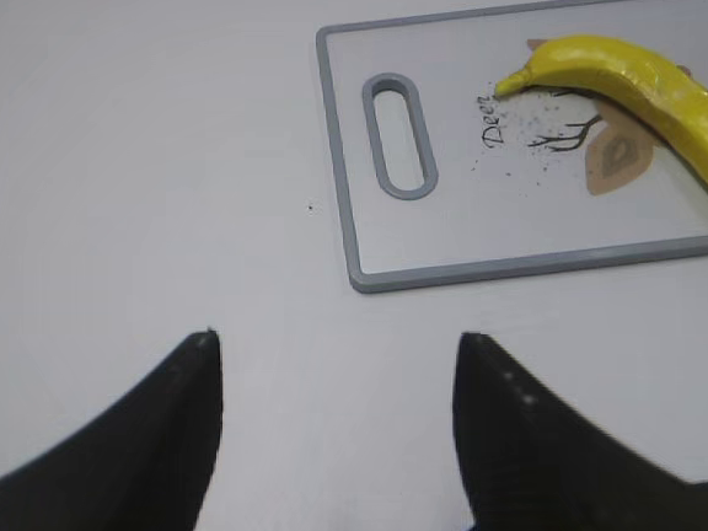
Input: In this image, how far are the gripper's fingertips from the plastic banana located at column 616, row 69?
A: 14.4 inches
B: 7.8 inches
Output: A
